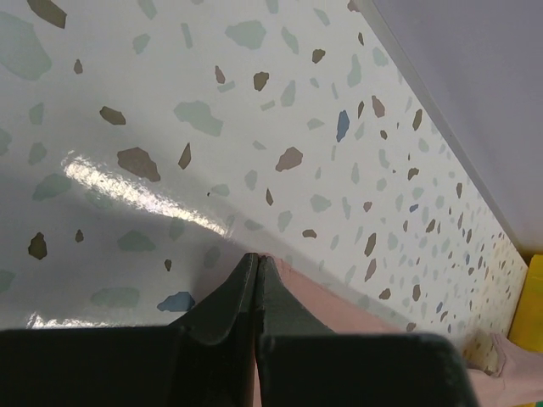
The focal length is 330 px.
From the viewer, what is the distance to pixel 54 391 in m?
0.03

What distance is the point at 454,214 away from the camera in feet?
1.22

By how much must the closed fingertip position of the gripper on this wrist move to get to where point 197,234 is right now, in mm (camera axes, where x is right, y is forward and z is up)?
(-33, 22, 10)

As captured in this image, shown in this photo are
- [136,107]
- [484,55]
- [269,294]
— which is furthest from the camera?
[484,55]

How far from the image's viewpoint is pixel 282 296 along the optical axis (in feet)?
0.31

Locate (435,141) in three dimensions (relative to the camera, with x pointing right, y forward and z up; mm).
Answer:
(153, 317, 63)

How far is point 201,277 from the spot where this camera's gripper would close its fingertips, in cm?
4.4

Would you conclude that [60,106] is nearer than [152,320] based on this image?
Yes

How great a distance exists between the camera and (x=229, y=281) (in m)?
0.11

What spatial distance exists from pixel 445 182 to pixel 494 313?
12.91 inches

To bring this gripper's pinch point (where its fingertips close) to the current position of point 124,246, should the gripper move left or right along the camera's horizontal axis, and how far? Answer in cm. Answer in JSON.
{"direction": "left", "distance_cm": 6.0}

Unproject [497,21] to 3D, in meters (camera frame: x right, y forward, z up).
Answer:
(0.150, 0.223, 0.126)

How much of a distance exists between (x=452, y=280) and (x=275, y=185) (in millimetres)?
312

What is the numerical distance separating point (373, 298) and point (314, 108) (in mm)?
176

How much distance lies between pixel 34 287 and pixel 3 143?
0.06m

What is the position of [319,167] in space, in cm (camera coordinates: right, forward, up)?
(2.8, 22.0, 2.6)

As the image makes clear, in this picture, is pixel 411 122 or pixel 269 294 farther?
pixel 411 122

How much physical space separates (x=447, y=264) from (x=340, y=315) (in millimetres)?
193

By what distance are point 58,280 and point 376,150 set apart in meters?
0.22

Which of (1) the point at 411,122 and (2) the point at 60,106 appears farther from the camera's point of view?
(1) the point at 411,122

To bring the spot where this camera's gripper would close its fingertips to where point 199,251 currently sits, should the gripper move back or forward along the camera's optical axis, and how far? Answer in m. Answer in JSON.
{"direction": "forward", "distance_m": 0.024}

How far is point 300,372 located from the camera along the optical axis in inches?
1.23

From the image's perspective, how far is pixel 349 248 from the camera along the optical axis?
255mm

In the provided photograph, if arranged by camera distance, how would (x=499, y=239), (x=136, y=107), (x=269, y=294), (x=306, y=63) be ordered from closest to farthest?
(x=269, y=294)
(x=136, y=107)
(x=306, y=63)
(x=499, y=239)

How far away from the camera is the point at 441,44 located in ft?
0.85

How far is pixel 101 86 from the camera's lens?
0.13 m

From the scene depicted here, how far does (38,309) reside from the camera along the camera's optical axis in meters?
0.13
